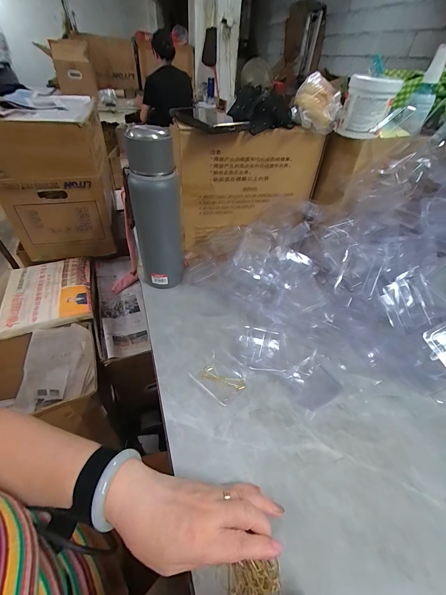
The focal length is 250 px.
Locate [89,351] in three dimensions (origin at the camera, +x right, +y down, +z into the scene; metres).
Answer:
(-0.507, 0.204, 0.956)

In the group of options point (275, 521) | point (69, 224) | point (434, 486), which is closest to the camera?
point (275, 521)

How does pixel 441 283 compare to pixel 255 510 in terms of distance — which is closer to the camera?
pixel 255 510

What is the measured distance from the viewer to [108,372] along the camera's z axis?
826 millimetres

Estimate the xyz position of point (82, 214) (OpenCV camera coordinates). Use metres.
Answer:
(-0.543, -0.320, 0.978)

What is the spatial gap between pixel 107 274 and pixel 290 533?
1.093 meters

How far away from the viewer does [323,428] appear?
0.345 m

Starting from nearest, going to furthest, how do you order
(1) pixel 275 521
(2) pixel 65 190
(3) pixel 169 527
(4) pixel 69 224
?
1. (3) pixel 169 527
2. (1) pixel 275 521
3. (2) pixel 65 190
4. (4) pixel 69 224

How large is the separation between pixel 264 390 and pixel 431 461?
0.222m

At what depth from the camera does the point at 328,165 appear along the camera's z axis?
502 mm

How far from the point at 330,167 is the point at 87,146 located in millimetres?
748

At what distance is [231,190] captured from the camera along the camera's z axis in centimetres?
51.2

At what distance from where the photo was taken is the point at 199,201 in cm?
51.5

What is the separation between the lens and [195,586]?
0.773 ft

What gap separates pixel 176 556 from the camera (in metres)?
0.216

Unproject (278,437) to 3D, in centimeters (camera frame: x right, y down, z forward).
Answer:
(7.4, 18.5, 33.4)

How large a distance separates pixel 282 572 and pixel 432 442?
253mm

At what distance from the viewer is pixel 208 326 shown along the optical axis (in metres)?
0.464

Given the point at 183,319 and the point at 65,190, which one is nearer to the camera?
the point at 183,319

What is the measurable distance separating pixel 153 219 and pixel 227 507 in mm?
431

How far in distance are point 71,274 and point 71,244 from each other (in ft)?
0.468

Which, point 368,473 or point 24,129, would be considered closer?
point 368,473

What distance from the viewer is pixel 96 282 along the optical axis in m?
1.069
